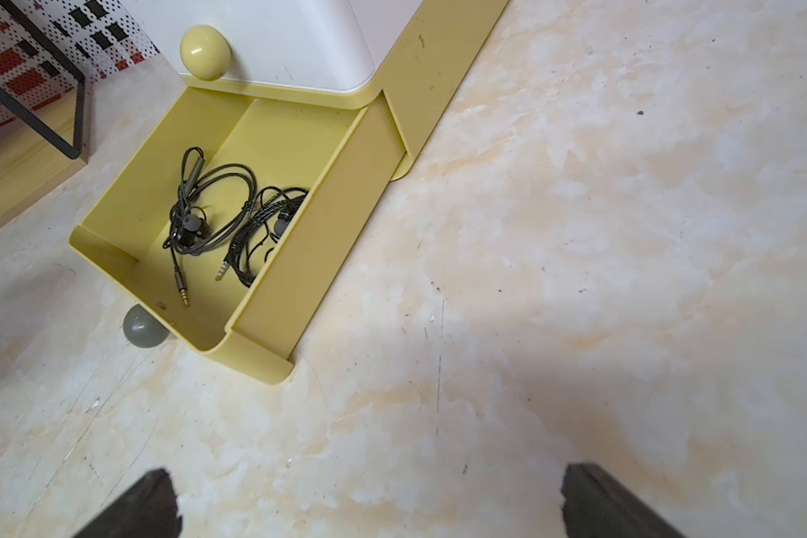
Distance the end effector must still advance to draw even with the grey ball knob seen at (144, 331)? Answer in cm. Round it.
Around 16cm.
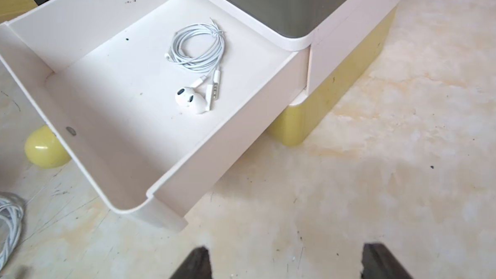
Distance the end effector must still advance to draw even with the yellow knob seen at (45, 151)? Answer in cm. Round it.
Around 9cm.
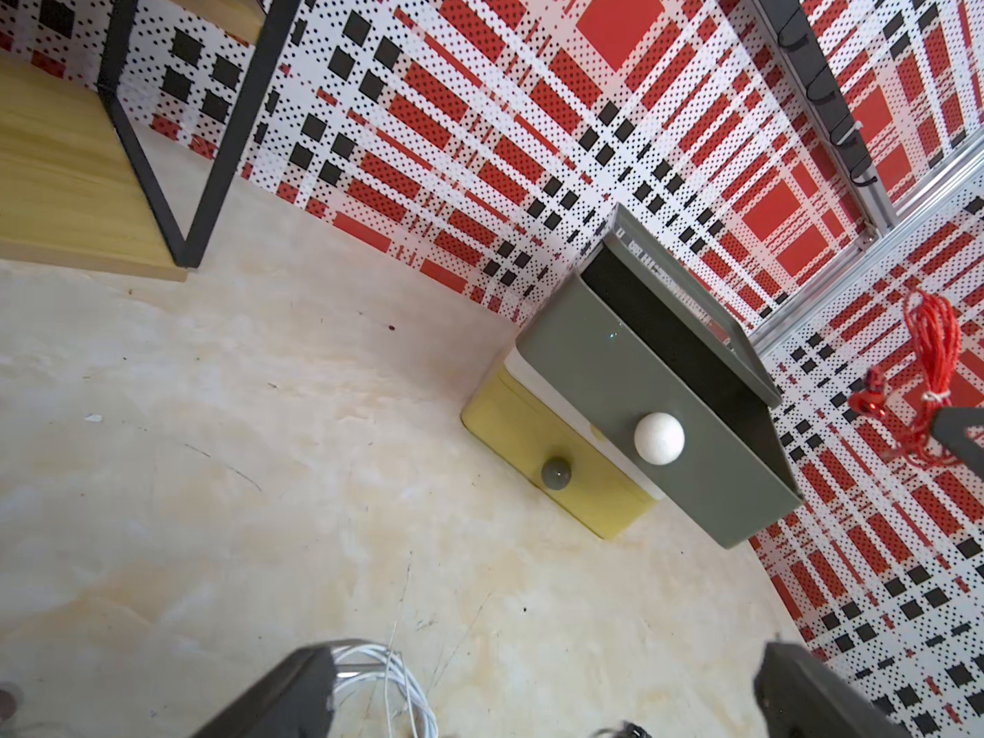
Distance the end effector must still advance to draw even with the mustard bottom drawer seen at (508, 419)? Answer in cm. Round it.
Around 32cm.
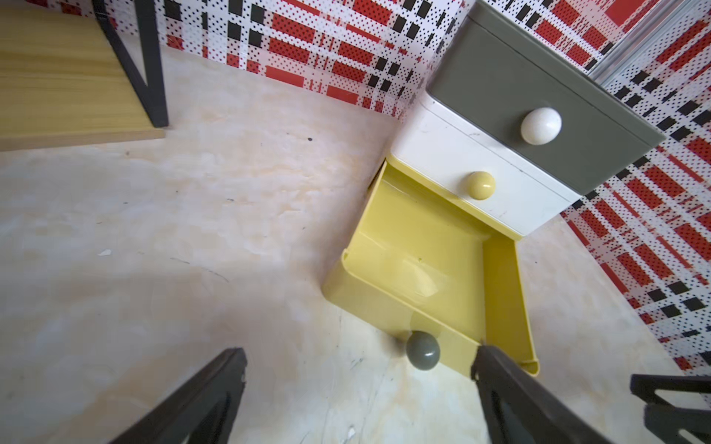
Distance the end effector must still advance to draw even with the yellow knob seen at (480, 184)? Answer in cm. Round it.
Around 18cm.
